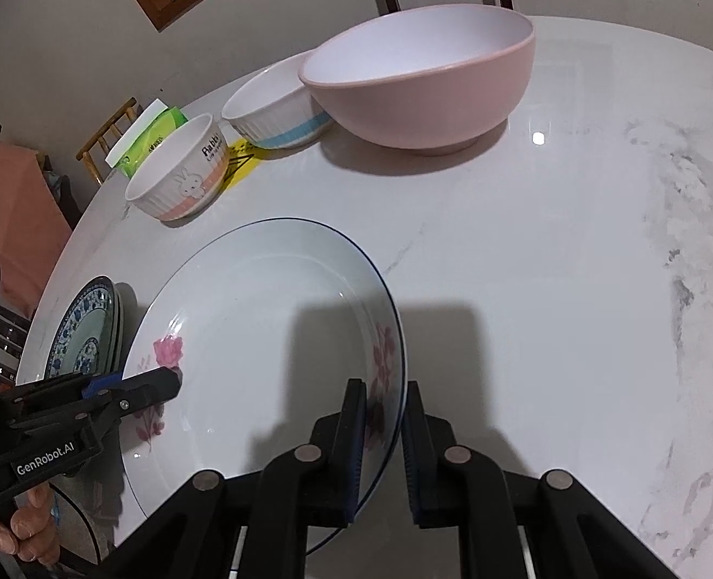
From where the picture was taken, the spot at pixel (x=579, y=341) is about 121 mm away.
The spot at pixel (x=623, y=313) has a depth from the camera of 117 mm.
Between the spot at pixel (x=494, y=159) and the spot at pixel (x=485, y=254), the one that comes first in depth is the spot at pixel (x=485, y=254).
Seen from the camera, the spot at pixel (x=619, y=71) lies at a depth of 198 mm.
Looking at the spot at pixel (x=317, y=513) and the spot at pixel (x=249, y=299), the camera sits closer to the spot at pixel (x=317, y=513).
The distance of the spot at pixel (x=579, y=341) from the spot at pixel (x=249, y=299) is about 171 mm.
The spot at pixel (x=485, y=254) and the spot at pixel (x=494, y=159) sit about 76 mm from each other.
